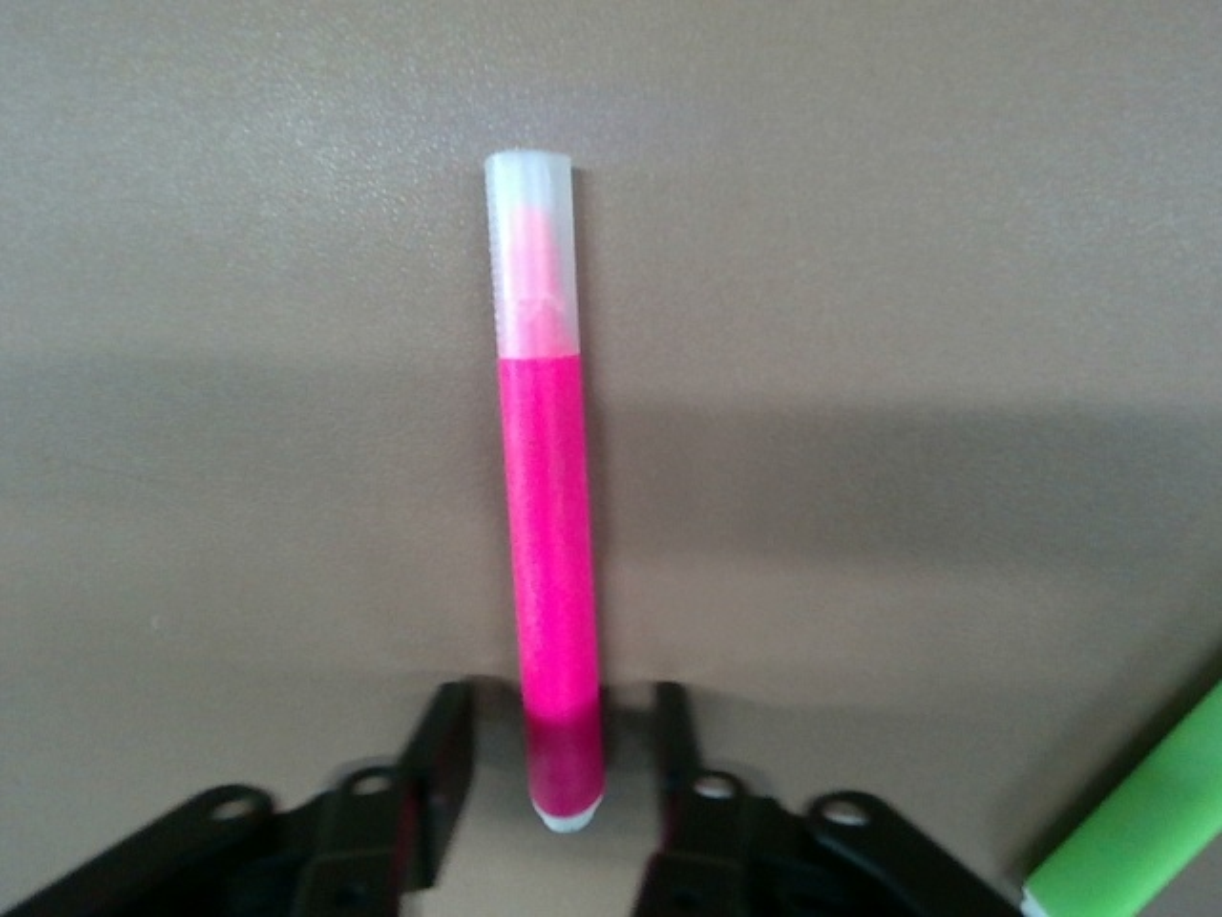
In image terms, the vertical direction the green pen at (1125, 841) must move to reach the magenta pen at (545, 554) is up.
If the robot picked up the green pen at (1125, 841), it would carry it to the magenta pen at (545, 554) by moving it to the left in the frame.
